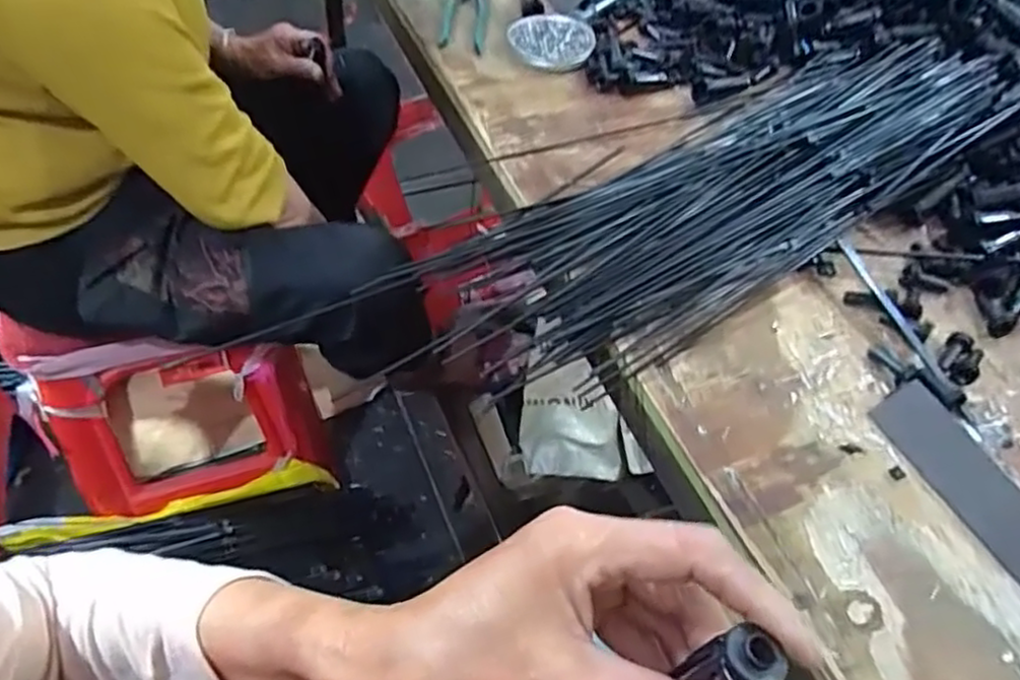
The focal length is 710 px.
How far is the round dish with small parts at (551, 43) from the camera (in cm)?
75.0
